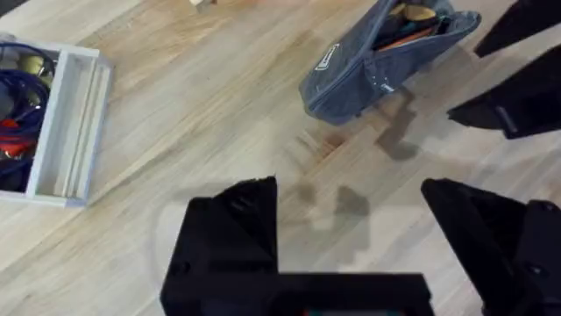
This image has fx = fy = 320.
Input: Find the distance between the surface at (479, 77) and the white tray at pixel (66, 123). Report lengths in inches.
Output: About 21.6 inches.
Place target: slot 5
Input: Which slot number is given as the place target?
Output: slot 5
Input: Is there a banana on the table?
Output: No, there is no banana on the table.
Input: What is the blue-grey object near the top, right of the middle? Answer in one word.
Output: pouch
Input: Where along the depth axis is the bag at pixel (367, 75), counting from the camera in inches?
Output: About 13.6 inches.
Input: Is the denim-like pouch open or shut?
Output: open
Input: Estimate the camera's range to the white tray at pixel (66, 123). Report lengths in inches.
Output: About 15.1 inches.
Input: does the camera sit more than 8 inches from the surface at (349, 46)
Answer yes or no.
Output: Yes.
